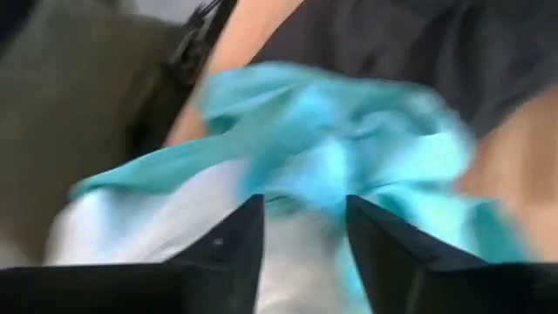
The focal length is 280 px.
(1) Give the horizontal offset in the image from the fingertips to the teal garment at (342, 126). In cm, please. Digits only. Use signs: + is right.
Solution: 4.5
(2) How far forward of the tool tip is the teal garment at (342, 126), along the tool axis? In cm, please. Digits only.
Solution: 16.3
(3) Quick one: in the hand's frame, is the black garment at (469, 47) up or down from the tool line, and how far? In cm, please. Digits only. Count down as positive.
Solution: -6.1
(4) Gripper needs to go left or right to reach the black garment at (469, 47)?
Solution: right
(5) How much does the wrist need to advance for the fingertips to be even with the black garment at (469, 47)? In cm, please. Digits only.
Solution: 21.6
